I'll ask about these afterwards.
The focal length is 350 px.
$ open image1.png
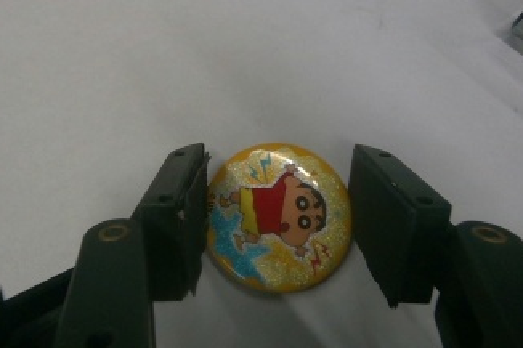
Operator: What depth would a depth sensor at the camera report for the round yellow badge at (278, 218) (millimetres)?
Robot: 87mm
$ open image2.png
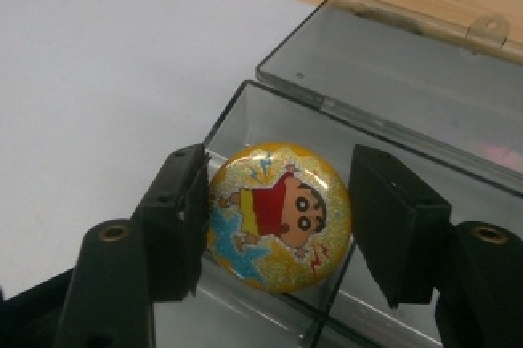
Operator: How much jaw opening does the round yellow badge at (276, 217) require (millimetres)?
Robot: 35mm
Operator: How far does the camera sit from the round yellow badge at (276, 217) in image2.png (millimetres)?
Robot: 85mm
